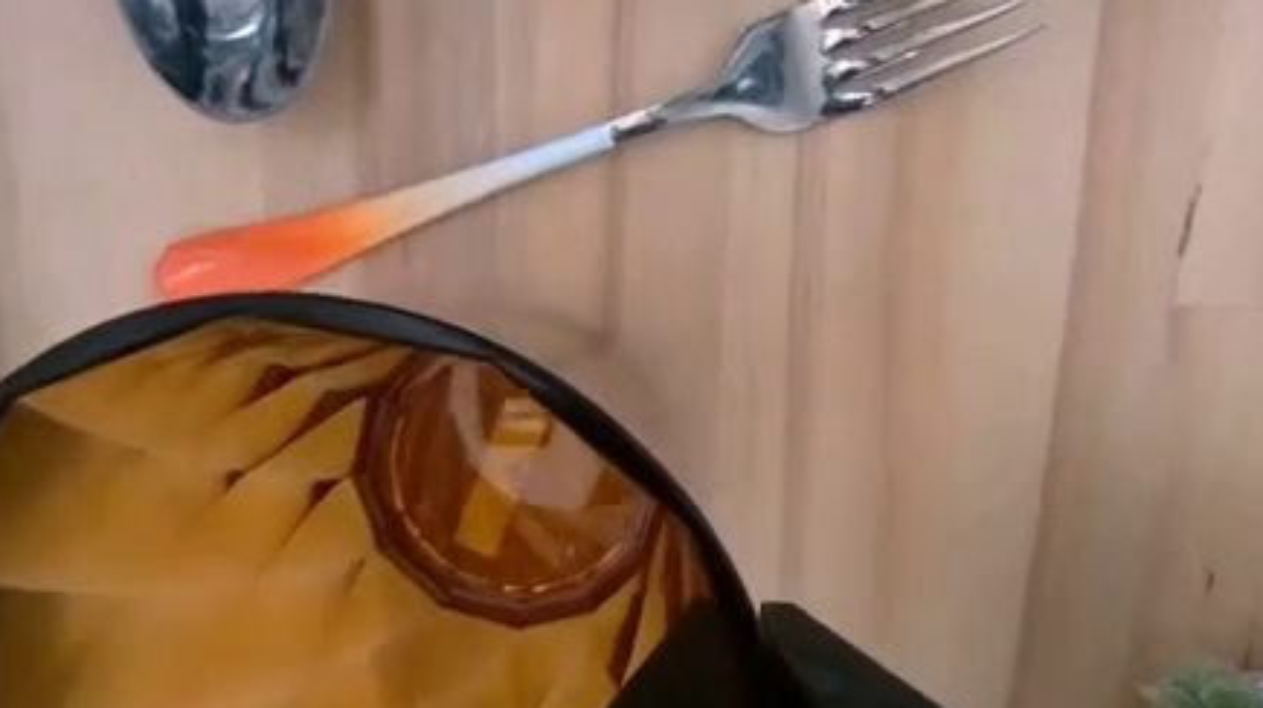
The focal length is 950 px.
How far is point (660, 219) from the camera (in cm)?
18.8
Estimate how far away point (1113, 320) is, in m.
0.195
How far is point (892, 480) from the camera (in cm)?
20.4
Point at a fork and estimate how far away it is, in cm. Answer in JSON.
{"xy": [831, 53], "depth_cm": 18.0}
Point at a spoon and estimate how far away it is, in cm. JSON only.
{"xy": [225, 10], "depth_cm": 15.3}
